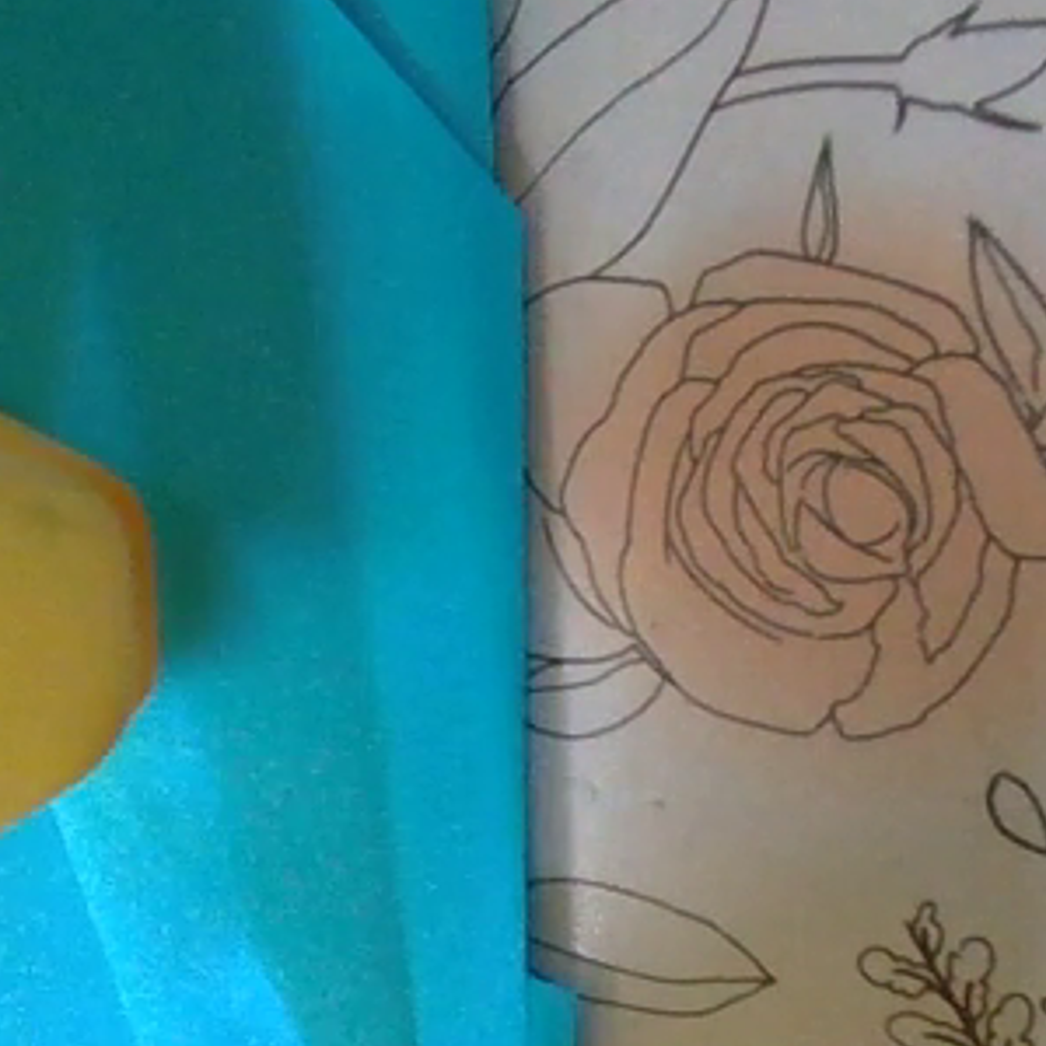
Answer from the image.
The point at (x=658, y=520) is 0 millimeters above the table.
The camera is 72 millimeters above the table.
